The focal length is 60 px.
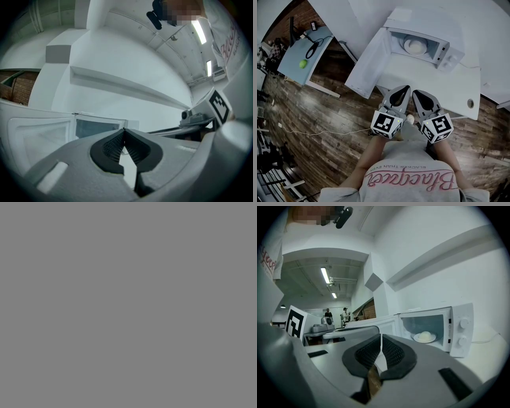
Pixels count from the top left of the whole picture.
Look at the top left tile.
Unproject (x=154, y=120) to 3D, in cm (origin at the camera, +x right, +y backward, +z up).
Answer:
(53.2, -101.0, -38.7)

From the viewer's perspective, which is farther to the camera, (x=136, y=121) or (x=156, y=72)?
(x=156, y=72)

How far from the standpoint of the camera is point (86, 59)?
1.865 ft

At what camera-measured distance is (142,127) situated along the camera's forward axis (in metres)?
0.872

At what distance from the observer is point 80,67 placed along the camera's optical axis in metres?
0.524

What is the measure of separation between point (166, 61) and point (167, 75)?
2.851 feet

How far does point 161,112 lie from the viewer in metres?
1.150

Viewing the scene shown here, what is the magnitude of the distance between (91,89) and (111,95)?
279mm

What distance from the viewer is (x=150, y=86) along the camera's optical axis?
89.3cm

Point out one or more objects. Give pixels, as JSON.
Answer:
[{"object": "open door", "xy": [40, 134]}]

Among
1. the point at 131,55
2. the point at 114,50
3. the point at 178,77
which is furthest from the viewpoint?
the point at 178,77

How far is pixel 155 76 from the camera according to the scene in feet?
3.432

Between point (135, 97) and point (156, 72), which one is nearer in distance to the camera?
point (135, 97)

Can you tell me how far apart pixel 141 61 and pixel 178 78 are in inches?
83.95

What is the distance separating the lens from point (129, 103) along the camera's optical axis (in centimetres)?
86.1

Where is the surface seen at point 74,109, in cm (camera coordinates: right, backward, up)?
(-57.6, -54.9, -10.2)

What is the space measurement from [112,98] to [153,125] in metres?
0.864

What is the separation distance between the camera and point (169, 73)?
4.908 ft
